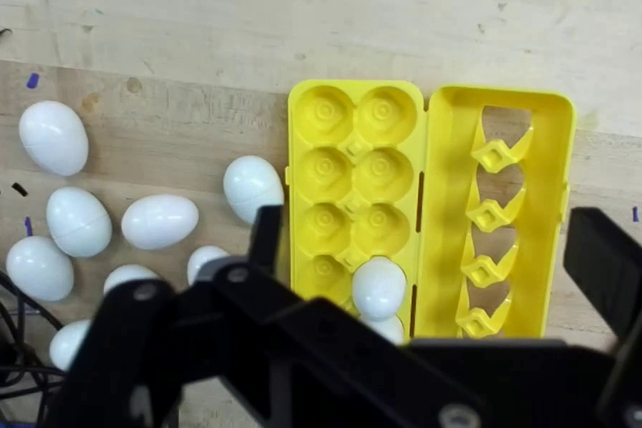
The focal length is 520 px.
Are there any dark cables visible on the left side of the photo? Yes, at the lower left.
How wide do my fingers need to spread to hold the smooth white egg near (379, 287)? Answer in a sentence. The breadth of the smooth white egg near (379, 287) is about 0.043 m.
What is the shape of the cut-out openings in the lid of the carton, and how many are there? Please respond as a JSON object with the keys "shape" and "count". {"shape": "roughly four-sided with curved or angled edges", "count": 4}
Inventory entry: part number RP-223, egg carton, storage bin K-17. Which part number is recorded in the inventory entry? RP-223
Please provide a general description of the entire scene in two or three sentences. An open yellow egg carton rests on a light wooden surface, with several white eggs scattered to its left and others placed inside it. Black gripper parts extend across the lower portion of the view, and dark cables are visible at the lower left.
